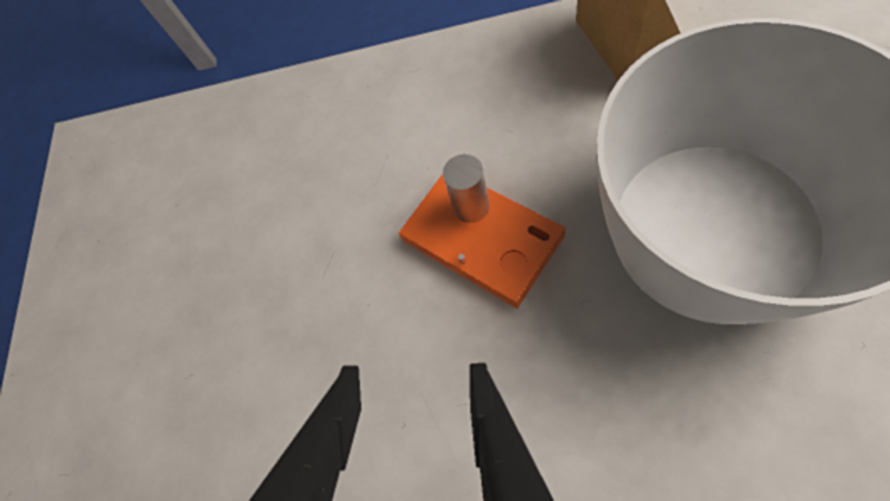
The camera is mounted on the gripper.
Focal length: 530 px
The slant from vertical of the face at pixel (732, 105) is 13°.
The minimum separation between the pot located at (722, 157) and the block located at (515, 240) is 3.8 centimeters.
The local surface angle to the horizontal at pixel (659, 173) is 0°.
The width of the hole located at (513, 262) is 2.5 centimeters.
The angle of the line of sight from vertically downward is 25°.
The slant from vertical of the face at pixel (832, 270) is 14°.
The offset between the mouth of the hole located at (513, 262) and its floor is 0.4 centimeters.
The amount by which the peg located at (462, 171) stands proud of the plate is 6.6 centimeters.
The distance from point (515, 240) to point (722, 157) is 21.7 centimeters.
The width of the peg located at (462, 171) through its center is 3.5 centimeters.
